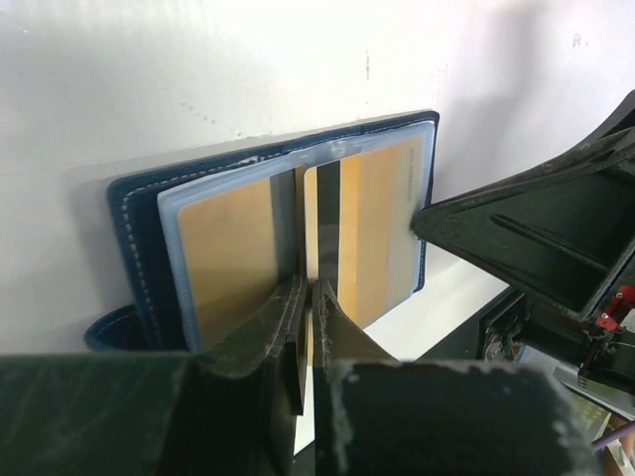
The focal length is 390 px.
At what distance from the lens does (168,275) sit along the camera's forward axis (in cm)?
11.9

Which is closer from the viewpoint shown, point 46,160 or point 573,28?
point 46,160

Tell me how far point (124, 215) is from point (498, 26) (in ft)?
0.705

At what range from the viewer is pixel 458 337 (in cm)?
30.9

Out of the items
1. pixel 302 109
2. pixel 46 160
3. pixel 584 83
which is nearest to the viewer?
pixel 46 160

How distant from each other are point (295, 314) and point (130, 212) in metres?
0.054

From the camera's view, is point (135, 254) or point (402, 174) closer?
point (135, 254)

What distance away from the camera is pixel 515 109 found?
251 millimetres

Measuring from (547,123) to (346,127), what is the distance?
22.0cm

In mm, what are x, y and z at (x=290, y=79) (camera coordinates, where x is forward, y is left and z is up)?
(134, 9, 56)

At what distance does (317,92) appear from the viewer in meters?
0.143

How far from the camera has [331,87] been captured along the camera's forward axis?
0.147m

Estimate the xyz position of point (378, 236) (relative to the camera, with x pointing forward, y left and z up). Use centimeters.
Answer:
(17.5, -2.8, 0.2)

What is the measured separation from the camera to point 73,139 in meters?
0.099

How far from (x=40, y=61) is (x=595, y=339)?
0.412m

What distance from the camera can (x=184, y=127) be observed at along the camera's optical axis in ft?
0.379

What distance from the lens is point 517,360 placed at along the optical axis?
395 millimetres

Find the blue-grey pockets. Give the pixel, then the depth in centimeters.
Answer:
[170, 248], 11.3 centimeters
